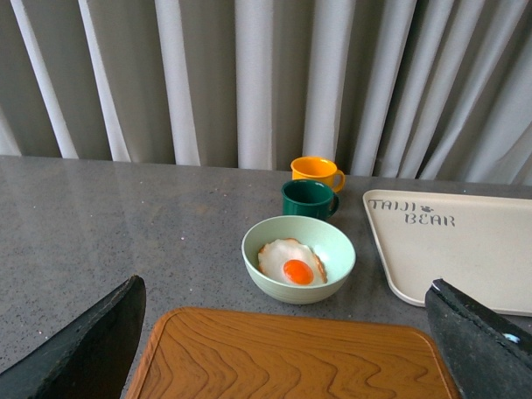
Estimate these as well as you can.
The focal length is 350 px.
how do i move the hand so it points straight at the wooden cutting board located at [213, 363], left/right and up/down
4.3 cm left, 20.9 cm down.
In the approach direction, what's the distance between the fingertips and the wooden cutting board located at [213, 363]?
13.1 cm.
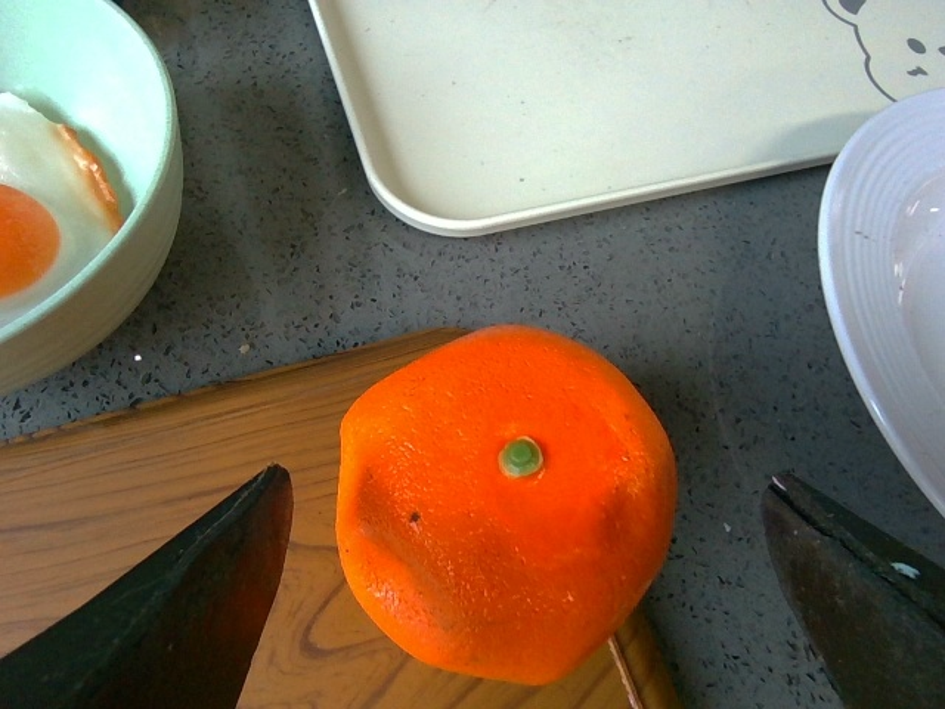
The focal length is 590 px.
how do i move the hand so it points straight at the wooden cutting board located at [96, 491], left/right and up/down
10.4 cm left, 3.4 cm down.
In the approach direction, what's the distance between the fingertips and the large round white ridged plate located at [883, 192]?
12.5 cm.
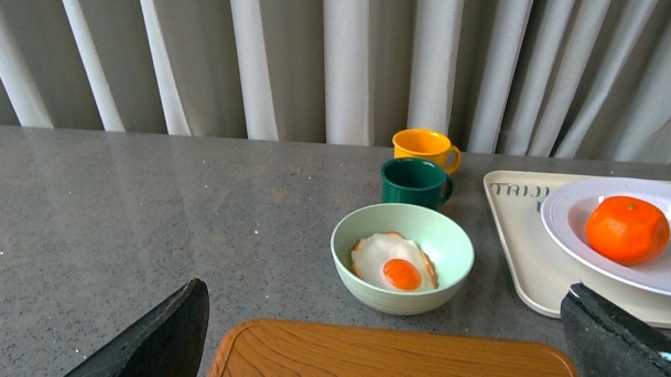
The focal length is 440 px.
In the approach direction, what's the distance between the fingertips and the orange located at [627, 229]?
27.6 cm.
